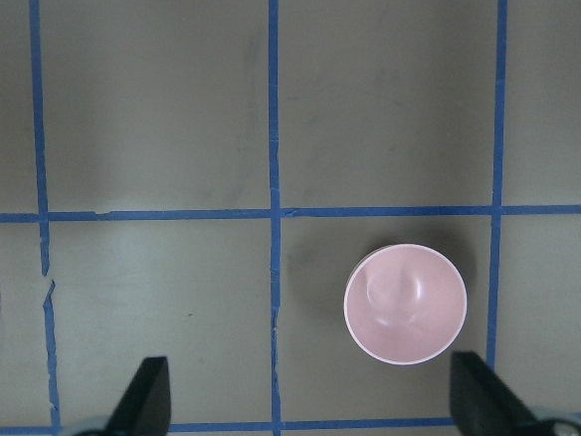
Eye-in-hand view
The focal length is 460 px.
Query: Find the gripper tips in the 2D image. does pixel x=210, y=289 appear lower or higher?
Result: higher
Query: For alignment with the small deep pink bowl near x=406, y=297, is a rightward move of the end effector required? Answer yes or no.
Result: yes
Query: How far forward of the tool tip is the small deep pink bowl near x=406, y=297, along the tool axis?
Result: 13.0 in
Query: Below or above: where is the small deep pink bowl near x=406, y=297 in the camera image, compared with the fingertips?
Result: above
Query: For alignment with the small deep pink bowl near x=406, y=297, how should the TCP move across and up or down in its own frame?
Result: 5.1 in to the right; 3.2 in down
